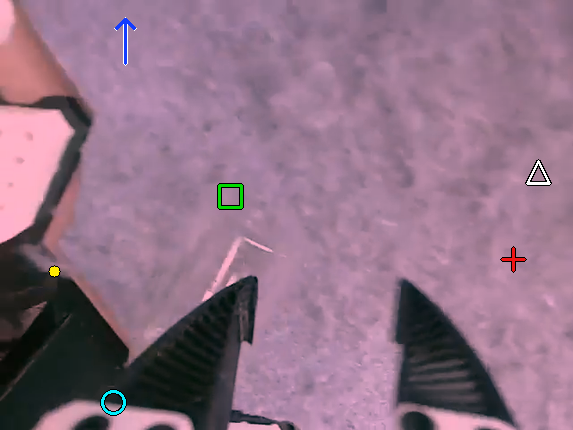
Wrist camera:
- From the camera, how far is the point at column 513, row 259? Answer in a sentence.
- Looking through the camera, the point at column 513, row 259 is about 16.7 cm away.
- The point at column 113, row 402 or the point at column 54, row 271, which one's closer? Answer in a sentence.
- Weighing the point at column 54, row 271 against the point at column 113, row 402 for camera distance, the nearer is the point at column 113, row 402.
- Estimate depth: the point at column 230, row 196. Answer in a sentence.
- Seen from the camera, the point at column 230, row 196 lies at a depth of 15.9 cm.
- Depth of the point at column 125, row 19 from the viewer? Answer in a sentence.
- The point at column 125, row 19 is at a depth of 13.6 cm.
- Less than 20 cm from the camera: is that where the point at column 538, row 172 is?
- Yes
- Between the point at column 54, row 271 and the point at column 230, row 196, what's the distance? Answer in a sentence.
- The distance from the point at column 54, row 271 to the point at column 230, row 196 is 8.5 cm.
